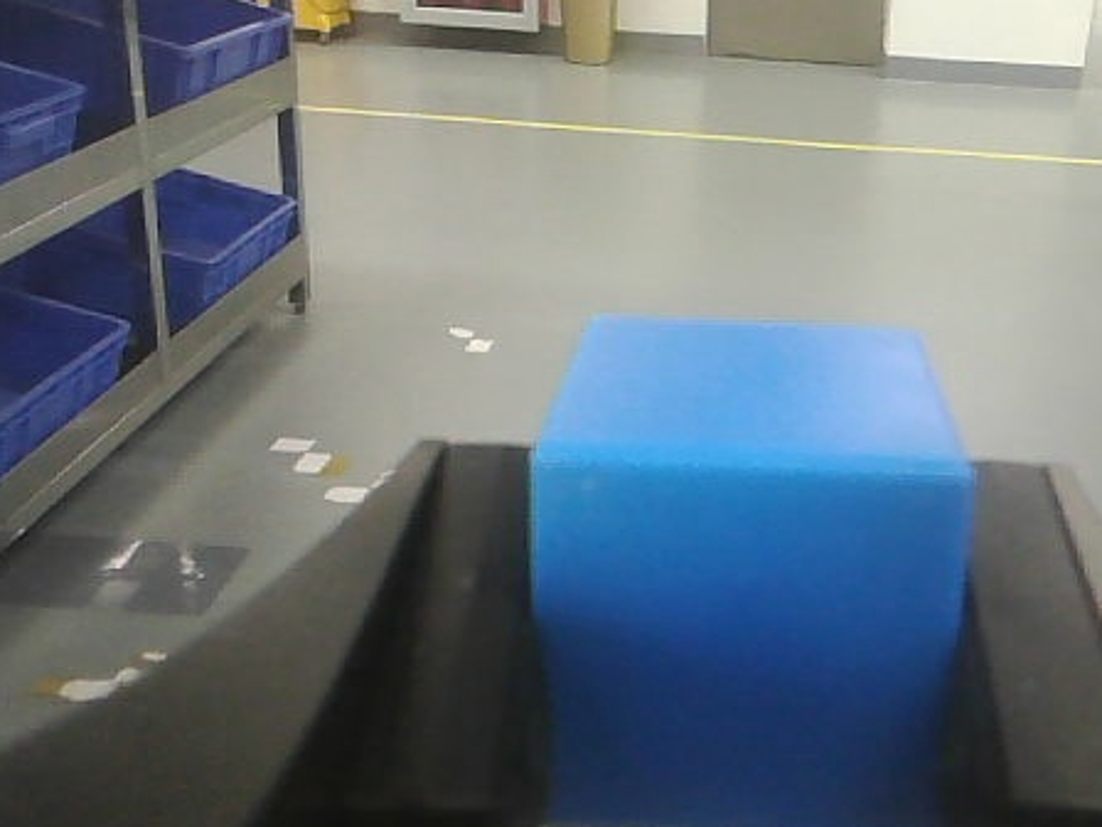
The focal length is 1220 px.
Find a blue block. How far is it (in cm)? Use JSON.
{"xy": [751, 493], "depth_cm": 8.9}
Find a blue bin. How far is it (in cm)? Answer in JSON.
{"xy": [35, 358], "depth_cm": 195.7}
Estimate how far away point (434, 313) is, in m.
2.659
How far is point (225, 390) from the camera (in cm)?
228.4
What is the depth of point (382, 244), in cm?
304.6
